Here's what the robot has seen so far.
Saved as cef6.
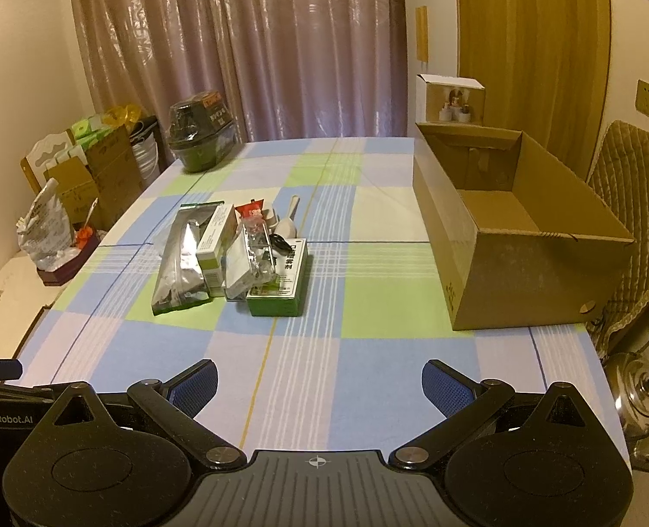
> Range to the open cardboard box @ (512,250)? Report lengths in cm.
roughly 25.4 centimetres
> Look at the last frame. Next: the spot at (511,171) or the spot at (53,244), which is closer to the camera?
the spot at (511,171)
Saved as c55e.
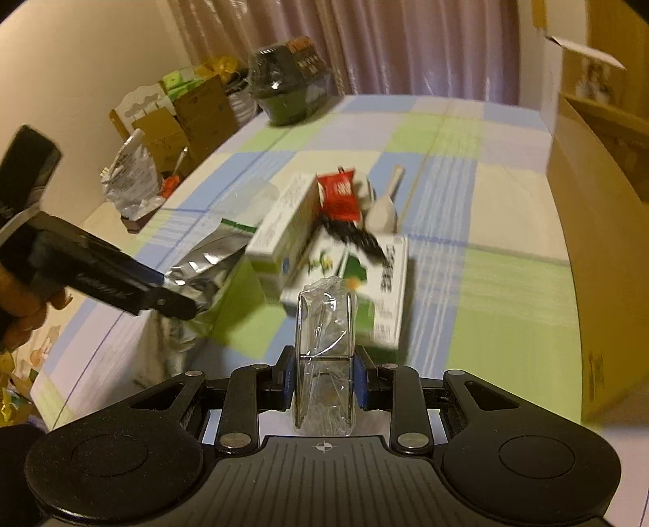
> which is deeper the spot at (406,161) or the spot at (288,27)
the spot at (288,27)
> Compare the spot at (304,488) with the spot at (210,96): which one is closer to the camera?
the spot at (304,488)
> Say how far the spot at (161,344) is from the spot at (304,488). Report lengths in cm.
roughly 21.9 centimetres
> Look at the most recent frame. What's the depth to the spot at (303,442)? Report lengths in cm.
roughly 5.8 centimetres
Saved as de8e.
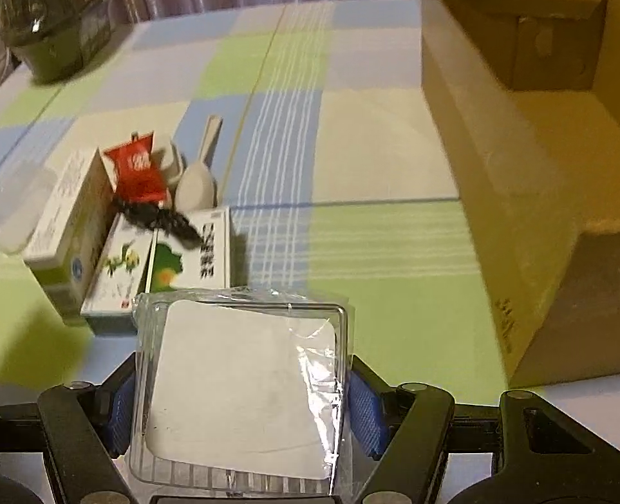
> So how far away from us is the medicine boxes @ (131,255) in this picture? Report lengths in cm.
roughly 32.0 centimetres
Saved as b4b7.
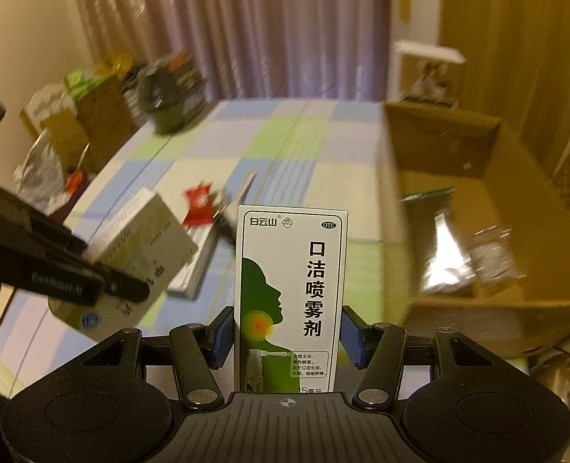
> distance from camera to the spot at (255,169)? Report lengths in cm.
roughly 51.3 centimetres
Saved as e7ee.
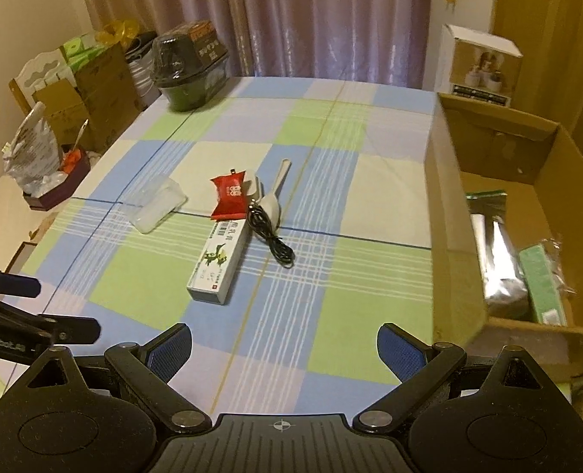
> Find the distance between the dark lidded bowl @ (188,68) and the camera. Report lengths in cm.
roughly 55.2 centimetres
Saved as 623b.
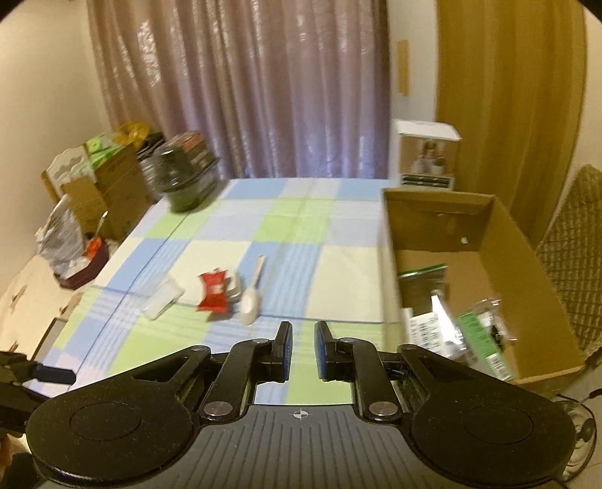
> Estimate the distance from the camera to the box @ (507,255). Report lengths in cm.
roughly 35.8 centimetres
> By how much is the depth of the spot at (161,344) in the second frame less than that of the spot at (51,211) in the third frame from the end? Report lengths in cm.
66.6 centimetres
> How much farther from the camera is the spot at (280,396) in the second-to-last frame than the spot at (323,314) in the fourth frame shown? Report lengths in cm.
14.7 centimetres
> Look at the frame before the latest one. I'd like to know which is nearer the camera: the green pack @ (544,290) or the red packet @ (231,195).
the green pack
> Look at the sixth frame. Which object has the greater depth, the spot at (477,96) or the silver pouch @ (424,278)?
the spot at (477,96)
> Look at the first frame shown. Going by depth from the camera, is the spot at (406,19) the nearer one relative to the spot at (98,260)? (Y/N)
N
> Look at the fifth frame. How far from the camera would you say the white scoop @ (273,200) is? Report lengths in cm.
roughly 41.9 centimetres
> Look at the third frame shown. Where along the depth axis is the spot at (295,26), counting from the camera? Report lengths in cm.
roughly 61.4 centimetres
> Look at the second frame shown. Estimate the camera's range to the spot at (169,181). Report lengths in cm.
roughly 103.3 centimetres
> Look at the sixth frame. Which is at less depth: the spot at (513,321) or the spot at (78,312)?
the spot at (513,321)
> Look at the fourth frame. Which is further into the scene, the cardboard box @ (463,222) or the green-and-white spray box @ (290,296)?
the cardboard box
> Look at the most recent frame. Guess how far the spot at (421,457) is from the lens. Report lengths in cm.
roughly 4.1 centimetres
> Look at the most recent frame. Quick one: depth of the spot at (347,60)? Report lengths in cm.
roughly 114.1 centimetres
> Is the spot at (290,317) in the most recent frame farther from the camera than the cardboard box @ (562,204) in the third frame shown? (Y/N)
Y
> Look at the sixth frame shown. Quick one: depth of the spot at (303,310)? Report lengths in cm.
roughly 43.1 centimetres
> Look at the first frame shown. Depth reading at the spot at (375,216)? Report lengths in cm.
roughly 51.4 centimetres
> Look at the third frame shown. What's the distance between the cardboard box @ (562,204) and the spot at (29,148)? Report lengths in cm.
roughly 53.0 centimetres
